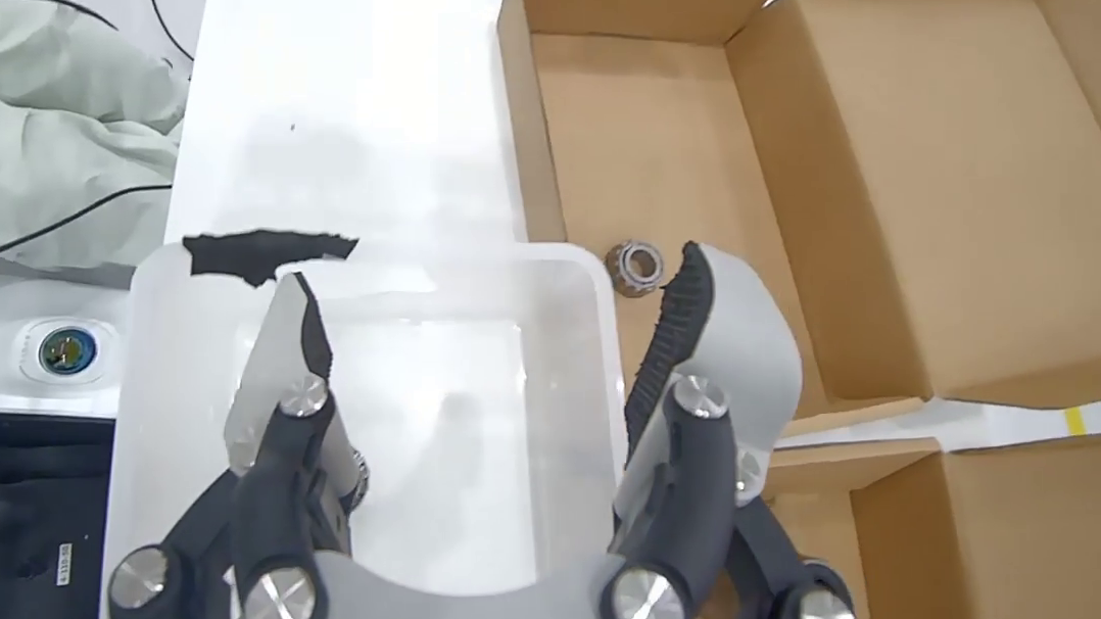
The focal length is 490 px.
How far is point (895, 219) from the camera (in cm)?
30.0
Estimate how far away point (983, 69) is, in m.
0.326
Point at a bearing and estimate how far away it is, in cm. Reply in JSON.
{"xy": [634, 266], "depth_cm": 32.4}
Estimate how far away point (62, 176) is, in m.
0.423
